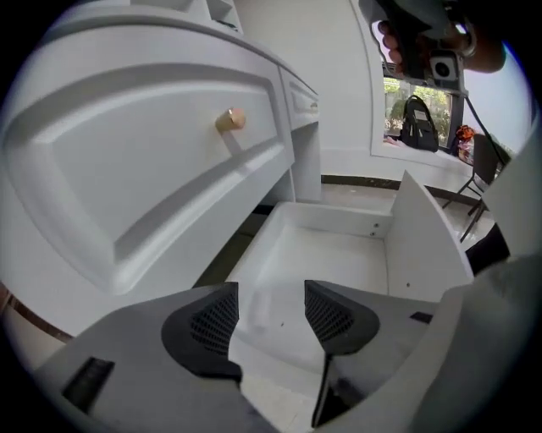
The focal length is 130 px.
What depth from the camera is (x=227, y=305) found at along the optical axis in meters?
0.069

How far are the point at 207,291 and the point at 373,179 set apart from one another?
4.007 feet

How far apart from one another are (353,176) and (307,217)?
881mm

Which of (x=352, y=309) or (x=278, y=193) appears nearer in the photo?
(x=352, y=309)

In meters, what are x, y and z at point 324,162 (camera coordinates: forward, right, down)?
(0.952, 0.451, -0.444)

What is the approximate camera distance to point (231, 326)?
0.071m

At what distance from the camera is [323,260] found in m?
0.274

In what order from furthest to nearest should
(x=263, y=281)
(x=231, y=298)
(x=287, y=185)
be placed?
(x=287, y=185) → (x=263, y=281) → (x=231, y=298)

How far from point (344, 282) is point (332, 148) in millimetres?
998

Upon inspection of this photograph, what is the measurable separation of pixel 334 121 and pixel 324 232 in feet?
3.049

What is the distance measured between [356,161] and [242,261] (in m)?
1.077

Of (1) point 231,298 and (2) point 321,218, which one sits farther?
(2) point 321,218

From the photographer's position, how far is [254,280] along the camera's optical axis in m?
0.264

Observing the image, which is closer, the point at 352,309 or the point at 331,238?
the point at 352,309

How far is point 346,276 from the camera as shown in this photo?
0.233m

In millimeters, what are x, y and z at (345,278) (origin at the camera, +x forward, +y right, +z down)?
(231, 161, 131)

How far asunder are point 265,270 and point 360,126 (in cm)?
110.9

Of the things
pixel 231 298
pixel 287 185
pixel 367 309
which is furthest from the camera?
pixel 287 185

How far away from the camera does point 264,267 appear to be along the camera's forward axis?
29.2cm

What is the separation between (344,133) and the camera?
779 millimetres

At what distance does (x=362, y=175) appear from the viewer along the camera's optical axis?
86.8cm

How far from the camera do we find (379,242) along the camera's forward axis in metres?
0.262

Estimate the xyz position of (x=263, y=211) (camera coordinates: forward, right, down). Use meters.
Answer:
(0.448, -0.021, -0.017)
